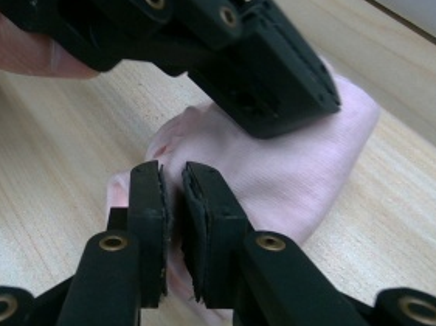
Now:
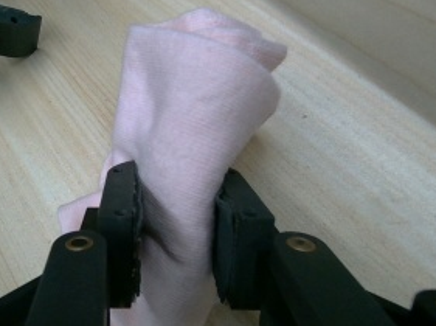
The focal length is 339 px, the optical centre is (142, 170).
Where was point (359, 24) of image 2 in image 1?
[354, 53]
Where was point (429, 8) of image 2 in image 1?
[402, 50]
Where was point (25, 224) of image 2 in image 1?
[49, 192]
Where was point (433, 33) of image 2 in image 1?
[407, 67]
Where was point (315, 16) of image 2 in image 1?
[321, 43]
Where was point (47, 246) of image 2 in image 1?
[75, 213]
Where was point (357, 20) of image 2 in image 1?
[353, 51]
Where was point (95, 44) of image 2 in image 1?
hidden
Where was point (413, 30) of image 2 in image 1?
[393, 63]
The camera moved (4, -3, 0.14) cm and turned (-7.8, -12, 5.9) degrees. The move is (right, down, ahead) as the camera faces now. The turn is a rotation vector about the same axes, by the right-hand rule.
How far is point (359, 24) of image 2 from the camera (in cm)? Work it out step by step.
In image 1: (354, 53)
Lens distortion: small
With the camera's turn undone = (354, 53) rotated by (7.8, 12, -5.9) degrees = (471, -61)
Disparity in x = 471 - 359 = 112 px
Pixels from centre = 471 - 142 = 329 px
Depth = (focal length * move right - pixels from centre * move ahead) / disparity = (339 * 4 - 329 * 0.14) / 112 = (1356 - 46.06) / 112 = 1309.94 / 112 = 11.7 cm
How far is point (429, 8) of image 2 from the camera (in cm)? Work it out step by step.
In image 1: (402, 50)
Lens distortion: small
With the camera's turn undone = (402, 50) rotated by (7.8, 12, -5.9) degrees = (545, -80)
Disparity in x = 545 - 429 = 116 px
Pixels from centre = 545 - 142 = 403 px
Depth = (focal length * move right - pixels from centre * move ahead) / disparity = (339 * 4 - 403 * 0.14) / 116 = (1356 - 56.42) / 116 = 1299.58 / 116 = 11.2 cm
